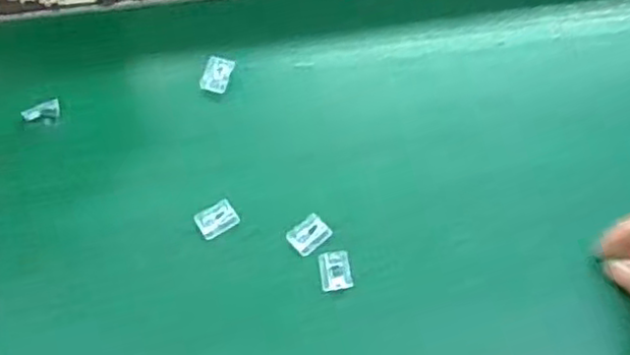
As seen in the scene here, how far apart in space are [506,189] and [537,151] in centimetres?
3.2

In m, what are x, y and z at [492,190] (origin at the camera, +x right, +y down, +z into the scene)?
(0.103, 0.008, 0.411)

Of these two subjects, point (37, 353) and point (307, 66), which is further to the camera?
point (307, 66)

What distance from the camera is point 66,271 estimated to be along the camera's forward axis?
369mm

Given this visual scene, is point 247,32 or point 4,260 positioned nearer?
point 4,260

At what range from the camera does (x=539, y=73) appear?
0.431 metres

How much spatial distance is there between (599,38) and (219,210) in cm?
25.7

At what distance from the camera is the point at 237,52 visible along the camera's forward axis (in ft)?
1.415

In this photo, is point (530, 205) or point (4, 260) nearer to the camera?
point (4, 260)

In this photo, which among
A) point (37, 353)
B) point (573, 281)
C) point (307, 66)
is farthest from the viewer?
point (307, 66)

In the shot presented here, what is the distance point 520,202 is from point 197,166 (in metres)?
0.187

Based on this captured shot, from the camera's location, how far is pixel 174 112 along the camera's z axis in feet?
1.369

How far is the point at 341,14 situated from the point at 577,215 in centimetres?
18.7

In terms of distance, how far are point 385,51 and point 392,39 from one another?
0.035 feet

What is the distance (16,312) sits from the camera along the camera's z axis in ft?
1.165

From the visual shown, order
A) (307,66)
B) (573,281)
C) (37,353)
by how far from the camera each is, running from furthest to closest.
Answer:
(307,66) → (573,281) → (37,353)

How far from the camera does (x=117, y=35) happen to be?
0.436 m

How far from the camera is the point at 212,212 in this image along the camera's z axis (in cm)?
38.4

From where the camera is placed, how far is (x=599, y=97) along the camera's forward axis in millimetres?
427

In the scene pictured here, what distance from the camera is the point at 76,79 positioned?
1.391 feet

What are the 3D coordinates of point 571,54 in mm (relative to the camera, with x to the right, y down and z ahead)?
(159, -76, 435)

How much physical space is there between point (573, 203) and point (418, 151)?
3.72 inches

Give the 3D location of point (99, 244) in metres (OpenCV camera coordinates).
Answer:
(-0.114, 0.035, 0.379)
